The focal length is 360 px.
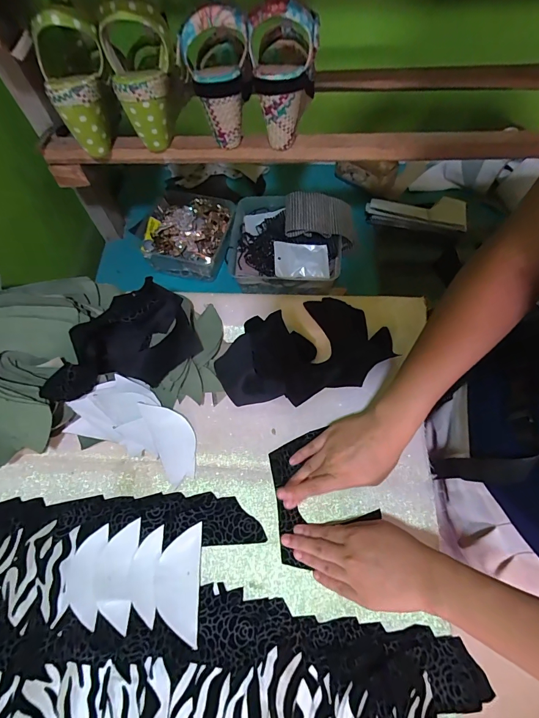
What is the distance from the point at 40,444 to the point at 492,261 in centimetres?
50.6

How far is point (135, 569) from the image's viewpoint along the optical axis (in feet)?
1.28

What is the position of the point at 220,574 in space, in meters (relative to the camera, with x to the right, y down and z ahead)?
(-0.054, 0.237, 0.396)

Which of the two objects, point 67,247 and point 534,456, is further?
point 67,247

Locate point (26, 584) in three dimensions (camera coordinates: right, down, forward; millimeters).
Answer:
(-262, 243, 386)

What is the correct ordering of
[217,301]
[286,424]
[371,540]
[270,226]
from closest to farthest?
[371,540], [286,424], [217,301], [270,226]

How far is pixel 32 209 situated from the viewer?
25.07 inches

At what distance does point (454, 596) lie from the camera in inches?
11.79

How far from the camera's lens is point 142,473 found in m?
0.44

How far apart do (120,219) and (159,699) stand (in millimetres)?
787

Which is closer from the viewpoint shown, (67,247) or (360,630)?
(360,630)

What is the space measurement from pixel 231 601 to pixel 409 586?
185mm

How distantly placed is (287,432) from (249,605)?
0.19 metres

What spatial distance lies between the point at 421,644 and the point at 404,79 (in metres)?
0.75

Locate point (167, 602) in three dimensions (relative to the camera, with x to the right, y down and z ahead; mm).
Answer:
(-109, 257, 380)

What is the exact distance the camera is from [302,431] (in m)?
0.46

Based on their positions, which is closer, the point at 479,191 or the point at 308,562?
the point at 308,562

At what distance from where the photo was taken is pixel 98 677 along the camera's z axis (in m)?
0.35

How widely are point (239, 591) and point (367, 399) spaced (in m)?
0.27

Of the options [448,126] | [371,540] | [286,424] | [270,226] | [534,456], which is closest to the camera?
[534,456]

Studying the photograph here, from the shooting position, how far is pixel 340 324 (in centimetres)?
50.7

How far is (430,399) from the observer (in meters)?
0.37

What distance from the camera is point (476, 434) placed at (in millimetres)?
381
